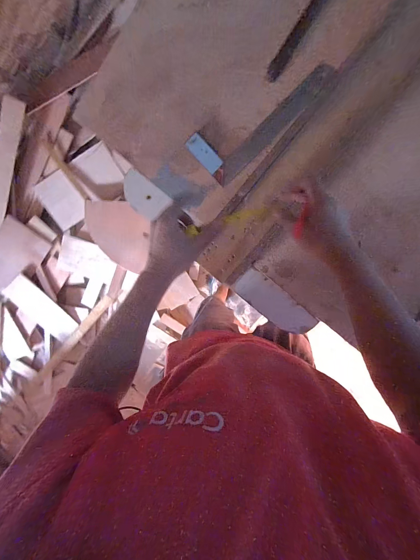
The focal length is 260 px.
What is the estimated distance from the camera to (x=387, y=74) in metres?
0.479

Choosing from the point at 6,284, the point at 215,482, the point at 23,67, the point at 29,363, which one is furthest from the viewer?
the point at 29,363

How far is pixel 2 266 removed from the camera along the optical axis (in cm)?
136.8

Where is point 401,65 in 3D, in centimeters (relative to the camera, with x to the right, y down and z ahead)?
(35.5, -39.7, 47.1)

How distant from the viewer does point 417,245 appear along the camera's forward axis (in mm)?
521

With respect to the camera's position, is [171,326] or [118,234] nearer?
[118,234]

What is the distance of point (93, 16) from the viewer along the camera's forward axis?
3.997 ft

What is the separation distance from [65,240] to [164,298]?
61.4 centimetres

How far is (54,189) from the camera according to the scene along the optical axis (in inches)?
51.58

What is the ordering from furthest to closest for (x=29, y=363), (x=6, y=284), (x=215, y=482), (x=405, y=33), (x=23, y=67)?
(x=29, y=363) > (x=6, y=284) > (x=23, y=67) > (x=405, y=33) > (x=215, y=482)

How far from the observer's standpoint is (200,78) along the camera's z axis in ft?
1.793

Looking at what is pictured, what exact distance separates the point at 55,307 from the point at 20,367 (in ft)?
1.693

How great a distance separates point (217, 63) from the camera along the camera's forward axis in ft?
1.763

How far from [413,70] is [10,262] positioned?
5.630 ft

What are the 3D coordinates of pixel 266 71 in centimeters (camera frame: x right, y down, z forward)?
(11.6, -42.7, 52.2)

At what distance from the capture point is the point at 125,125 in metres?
0.552

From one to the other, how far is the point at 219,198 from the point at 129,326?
13.11 inches

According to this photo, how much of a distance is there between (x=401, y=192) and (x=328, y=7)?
380 millimetres

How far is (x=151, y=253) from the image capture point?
410 mm

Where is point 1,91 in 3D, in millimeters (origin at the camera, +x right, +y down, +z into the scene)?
(-939, -851, 1156)

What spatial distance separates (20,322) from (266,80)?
168.2 centimetres

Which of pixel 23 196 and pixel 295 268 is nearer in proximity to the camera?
pixel 295 268
